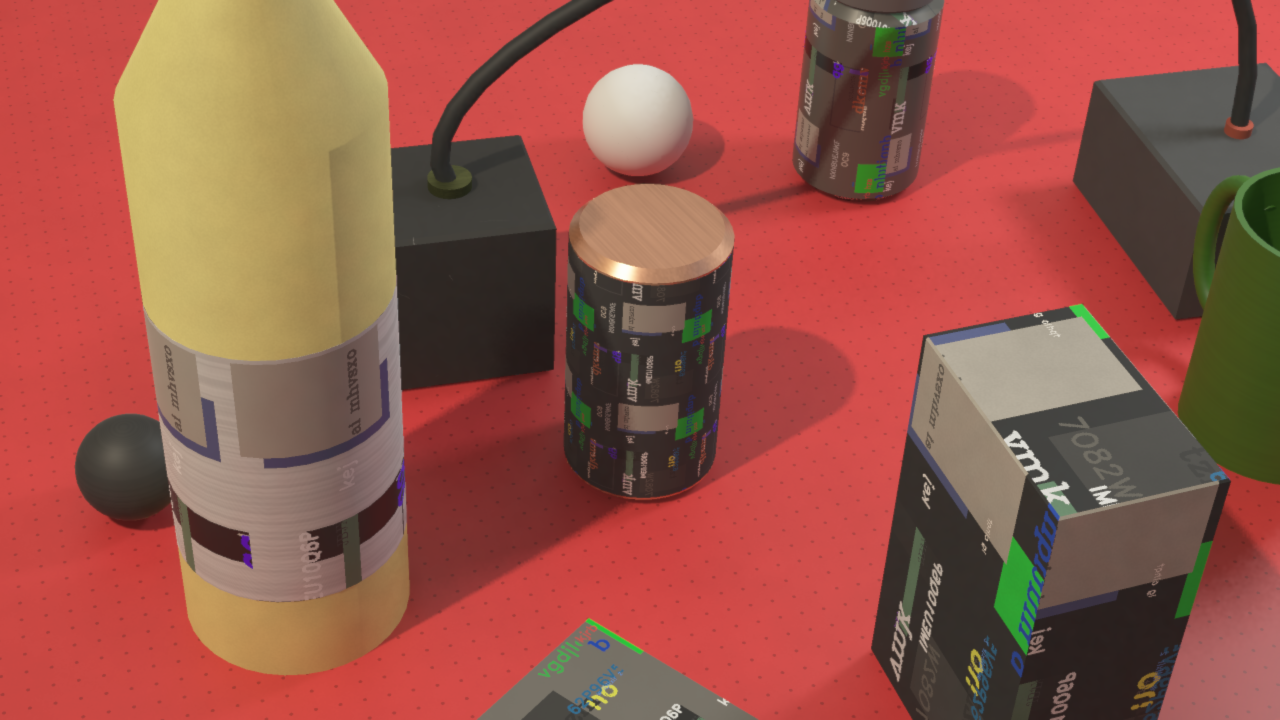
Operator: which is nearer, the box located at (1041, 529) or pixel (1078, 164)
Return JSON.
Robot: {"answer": "box located at (1041, 529)"}
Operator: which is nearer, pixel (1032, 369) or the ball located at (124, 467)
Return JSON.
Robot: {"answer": "pixel (1032, 369)"}
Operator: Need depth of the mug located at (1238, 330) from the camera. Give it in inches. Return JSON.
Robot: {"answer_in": 33.3}
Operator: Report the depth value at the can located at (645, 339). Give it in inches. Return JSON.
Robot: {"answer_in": 31.1}
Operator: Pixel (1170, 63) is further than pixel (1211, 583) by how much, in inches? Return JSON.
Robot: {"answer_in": 12.9}
